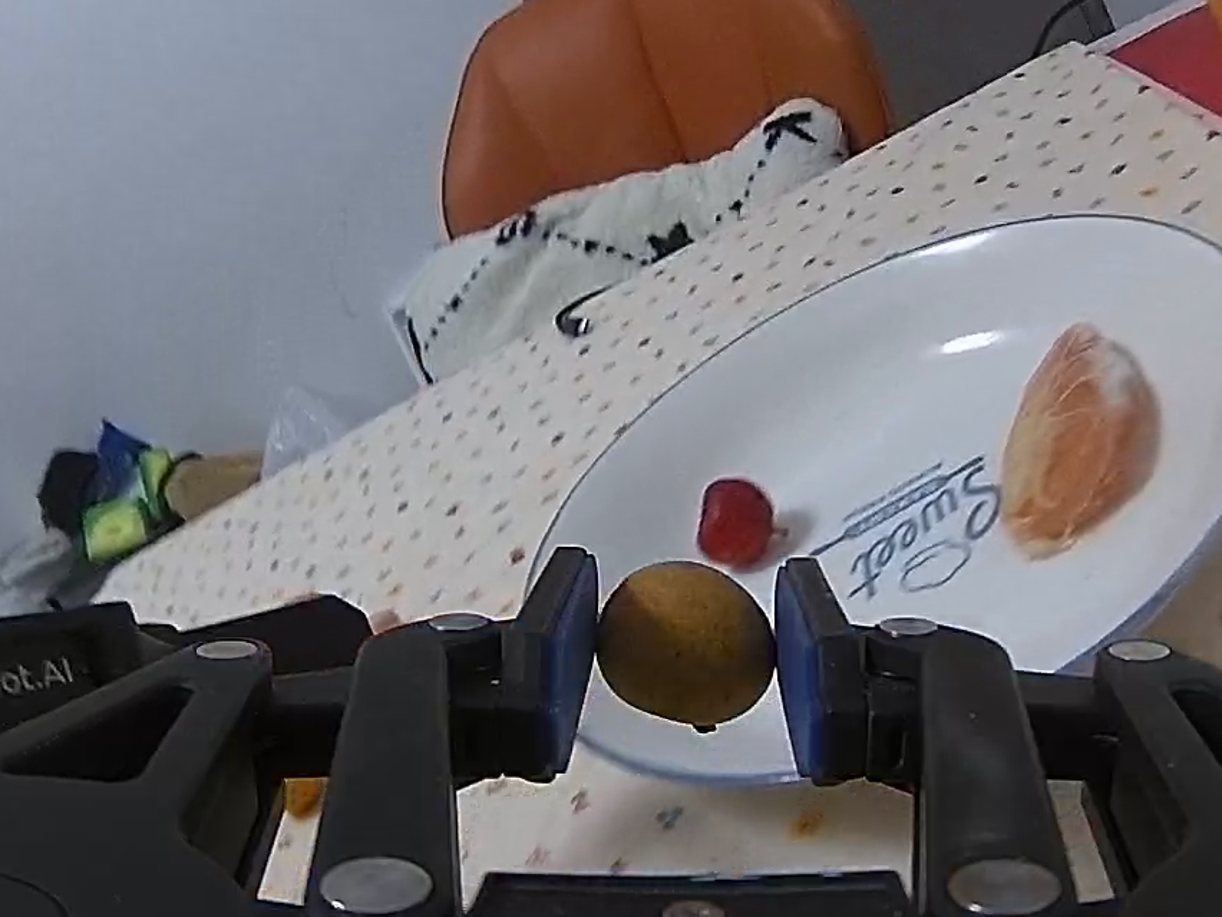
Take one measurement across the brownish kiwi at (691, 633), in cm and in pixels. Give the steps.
True size ≈ 1.9 cm
Endpoints: (652, 713), (722, 572)
Size in the image = √((722 - 652)² + (713 - 572)²) = 157 px
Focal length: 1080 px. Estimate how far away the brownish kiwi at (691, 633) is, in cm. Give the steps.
Distance = focal length × true size / size in the image = 1080 × 1.9 / 157 = 13.1 cm
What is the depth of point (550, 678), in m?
0.101
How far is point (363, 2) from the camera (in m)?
1.677
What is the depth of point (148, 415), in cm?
191.0
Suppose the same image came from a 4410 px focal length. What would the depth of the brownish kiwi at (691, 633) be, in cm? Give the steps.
Distance = focal length × true size / size in the image = 4410 × 1.9 / 157 = 53.4 cm
